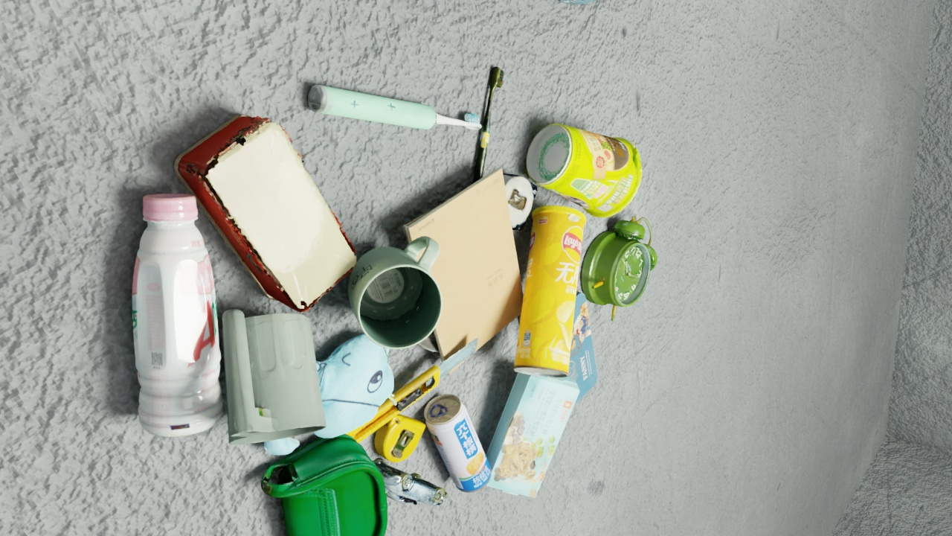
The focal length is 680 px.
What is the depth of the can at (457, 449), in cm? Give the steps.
Opposite edges: (437, 396), (477, 490)
True span across the line of sight ≈ 13.0 cm
Span in pixels = √((477 − 437)² + (490 − 396)²) = 102 px
Distance from the camera = focal length × true span / span in pixels = 680 × 13.0 / 102 = 86.7 cm
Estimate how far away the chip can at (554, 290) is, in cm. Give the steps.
Opposite edges: (559, 205), (540, 375)
True span across the line of sight ≈ 21.9 cm
Span in pixels = √((559 − 540)² + (375 − 205)²) = 171 px
Distance from the camera = focal length × true span / span in pixels = 680 × 21.9 / 171 = 87.1 cm
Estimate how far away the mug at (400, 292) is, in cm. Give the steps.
Opposite edges: (395, 247), (395, 348)
True span across the line of sight ≈ 10.2 cm
Span in pixels = 348 − 247 = 101 px
Distance from the camera = focal length × true span / span in pixels = 680 × 10.2 / 101 = 68.7 cm
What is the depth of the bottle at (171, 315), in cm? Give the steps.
Opposite edges: (164, 194), (184, 436)
True span across the line of sight ≈ 20.3 cm
Span in pixels = √((184 − 164)² + (436 − 194)²) = 243 px
Distance from the camera = focal length × true span / span in pixels = 680 × 20.3 / 243 = 56.8 cm
